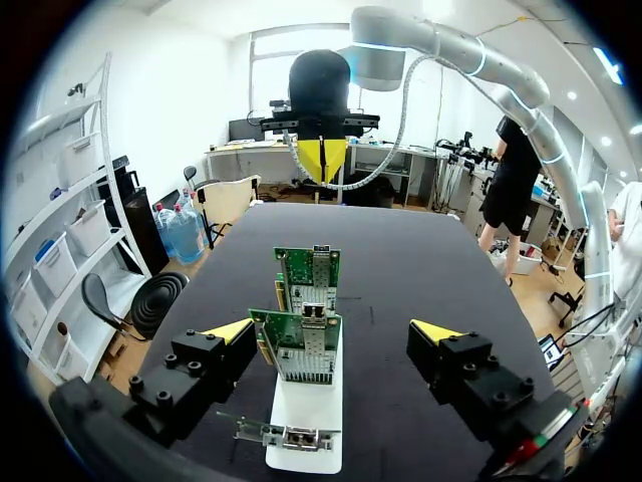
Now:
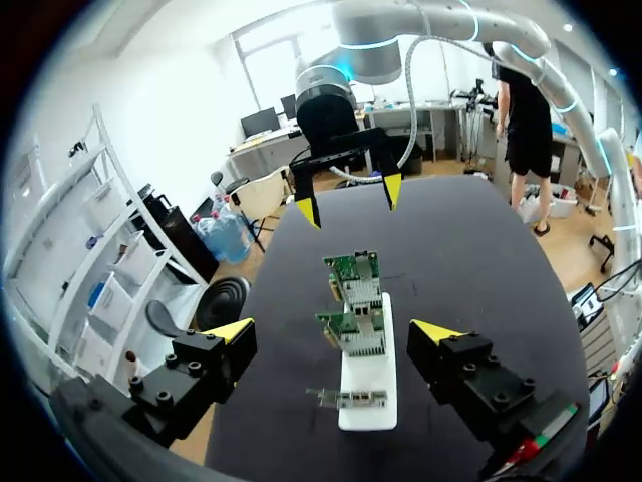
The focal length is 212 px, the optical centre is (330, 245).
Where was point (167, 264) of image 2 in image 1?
[118, 244]
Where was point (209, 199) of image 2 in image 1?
[176, 191]
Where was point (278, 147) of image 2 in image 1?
[257, 158]
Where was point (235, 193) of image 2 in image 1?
[202, 189]
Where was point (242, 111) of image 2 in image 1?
[232, 115]
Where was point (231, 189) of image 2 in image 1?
[200, 185]
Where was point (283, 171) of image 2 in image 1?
[254, 180]
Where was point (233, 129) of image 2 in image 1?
[219, 129]
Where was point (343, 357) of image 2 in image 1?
[278, 380]
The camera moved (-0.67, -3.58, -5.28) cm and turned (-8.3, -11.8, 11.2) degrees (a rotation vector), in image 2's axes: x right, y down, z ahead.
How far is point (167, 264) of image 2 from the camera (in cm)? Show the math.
Same point in image 1: (118, 244)
Lens distortion: too large to triangulate
Estimated depth ≈ 145.9 cm
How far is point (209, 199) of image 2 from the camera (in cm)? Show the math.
Same point in image 1: (176, 191)
Lens distortion: too large to triangulate
Estimated depth ≈ 215.1 cm
